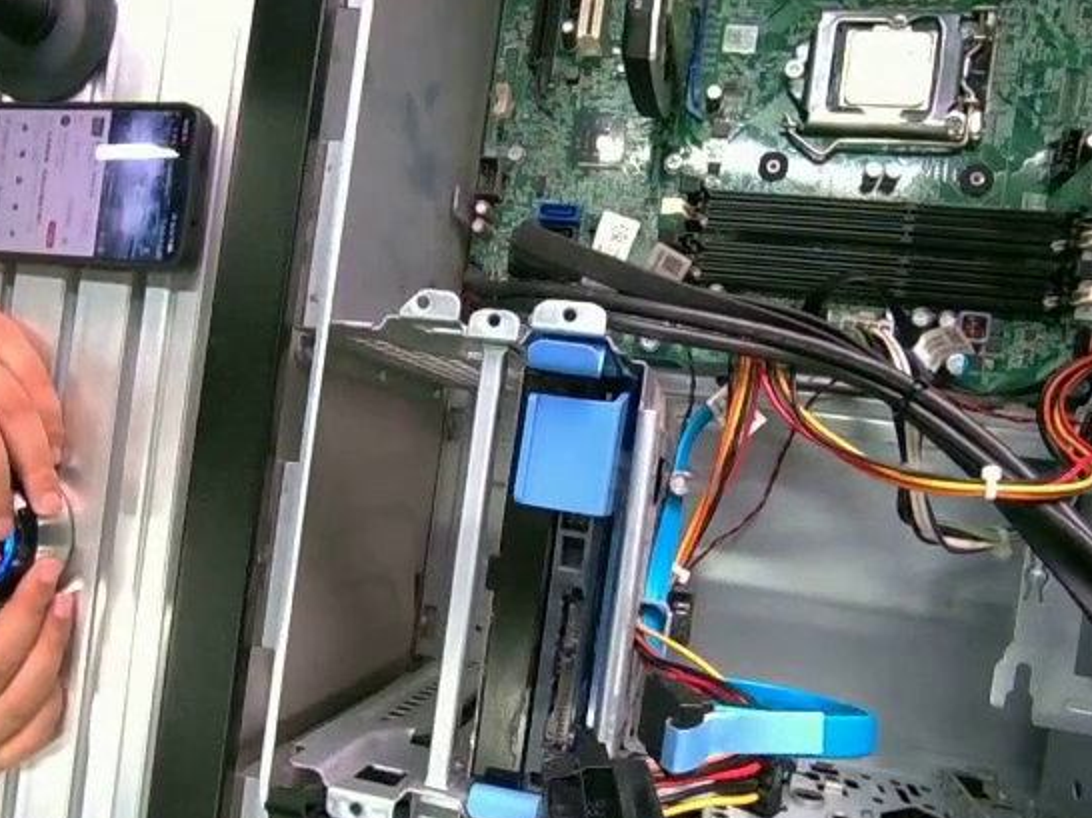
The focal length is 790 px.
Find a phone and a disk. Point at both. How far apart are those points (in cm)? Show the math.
Phone: pixel (59, 181), depth: about 38.9 cm
Disk: pixel (559, 587), depth: about 18.7 cm
Gap across the image: about 30.0 cm
Depth gap = 38.9 - 18.7 = 20.2 cm
Straight-line distance = sqrt(gap across the image^2 + depth gap^2) = sqrt(30.0^2 + 20.2^2) = 36.2 cm
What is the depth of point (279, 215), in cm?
18.1
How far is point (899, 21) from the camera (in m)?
0.299
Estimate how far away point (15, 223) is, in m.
0.395
